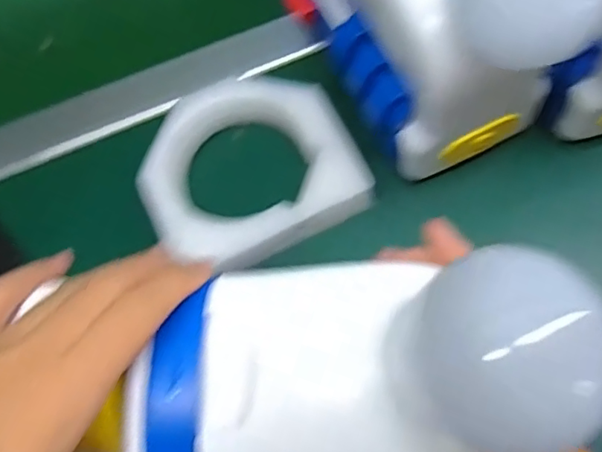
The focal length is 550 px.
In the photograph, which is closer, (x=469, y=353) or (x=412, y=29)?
(x=469, y=353)

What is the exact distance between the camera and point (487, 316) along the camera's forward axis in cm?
15.4

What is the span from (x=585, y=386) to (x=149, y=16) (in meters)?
0.439

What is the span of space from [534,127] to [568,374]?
0.235 m

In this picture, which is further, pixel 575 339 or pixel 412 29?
pixel 412 29

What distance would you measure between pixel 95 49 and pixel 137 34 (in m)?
0.036

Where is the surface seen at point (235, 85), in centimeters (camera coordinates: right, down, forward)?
(-4.2, -9.5, 36.3)

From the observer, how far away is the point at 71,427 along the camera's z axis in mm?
180

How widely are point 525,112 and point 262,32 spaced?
210 mm

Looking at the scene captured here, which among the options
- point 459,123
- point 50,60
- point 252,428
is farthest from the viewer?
point 50,60

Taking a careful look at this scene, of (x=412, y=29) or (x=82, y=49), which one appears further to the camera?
(x=82, y=49)

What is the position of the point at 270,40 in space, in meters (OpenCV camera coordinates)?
(-0.023, -0.145, 0.415)

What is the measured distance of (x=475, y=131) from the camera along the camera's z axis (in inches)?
12.21

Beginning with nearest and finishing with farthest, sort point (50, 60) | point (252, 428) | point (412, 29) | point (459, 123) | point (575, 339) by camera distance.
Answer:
point (575, 339) < point (252, 428) < point (412, 29) < point (459, 123) < point (50, 60)

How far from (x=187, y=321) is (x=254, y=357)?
1.21 inches

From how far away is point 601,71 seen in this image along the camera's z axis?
283 millimetres

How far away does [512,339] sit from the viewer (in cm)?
15.1

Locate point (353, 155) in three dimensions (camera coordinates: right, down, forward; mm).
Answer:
(34, -45, 334)

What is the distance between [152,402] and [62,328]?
4.2cm

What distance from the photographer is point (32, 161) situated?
1.349 ft

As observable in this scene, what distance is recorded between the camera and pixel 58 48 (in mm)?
451

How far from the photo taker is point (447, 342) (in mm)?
157

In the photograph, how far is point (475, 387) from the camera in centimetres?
15.3
